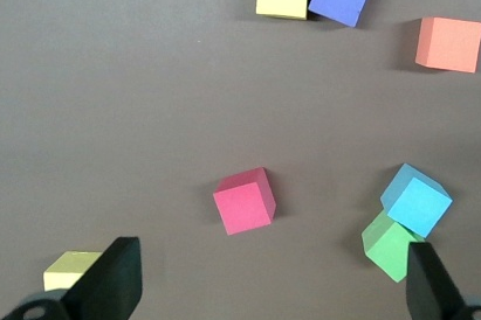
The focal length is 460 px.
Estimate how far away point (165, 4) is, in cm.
60.3
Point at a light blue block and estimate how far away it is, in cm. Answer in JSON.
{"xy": [414, 200], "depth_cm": 56.7}
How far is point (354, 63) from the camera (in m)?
0.607
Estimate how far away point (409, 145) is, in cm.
62.0
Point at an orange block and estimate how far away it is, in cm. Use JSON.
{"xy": [448, 41], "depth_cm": 53.8}
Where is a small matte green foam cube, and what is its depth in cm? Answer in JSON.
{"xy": [386, 240], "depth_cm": 57.3}
